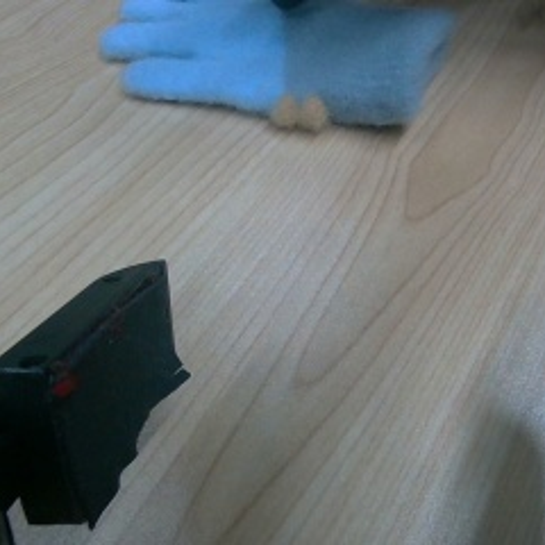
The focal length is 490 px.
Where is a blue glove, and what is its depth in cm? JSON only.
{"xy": [339, 55], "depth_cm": 16.4}
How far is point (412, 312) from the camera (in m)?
0.127
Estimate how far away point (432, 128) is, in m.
0.167
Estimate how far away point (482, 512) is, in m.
0.100
